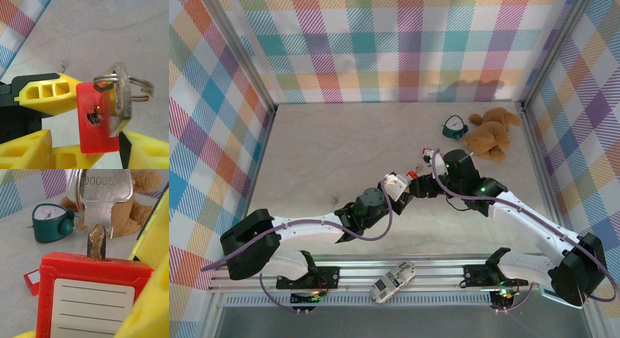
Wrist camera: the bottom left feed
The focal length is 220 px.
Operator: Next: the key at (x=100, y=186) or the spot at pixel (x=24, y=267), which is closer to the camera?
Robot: The nearer one is the key at (x=100, y=186).
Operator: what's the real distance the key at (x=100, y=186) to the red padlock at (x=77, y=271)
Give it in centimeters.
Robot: Just about 3.3 cm.
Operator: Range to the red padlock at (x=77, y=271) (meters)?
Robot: 0.069 m from the camera.
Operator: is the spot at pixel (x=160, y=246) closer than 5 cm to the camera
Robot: No
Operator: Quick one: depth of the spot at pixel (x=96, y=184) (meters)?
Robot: I'd say 0.080 m.
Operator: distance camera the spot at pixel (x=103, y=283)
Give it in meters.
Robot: It's roughly 0.069 m from the lens.
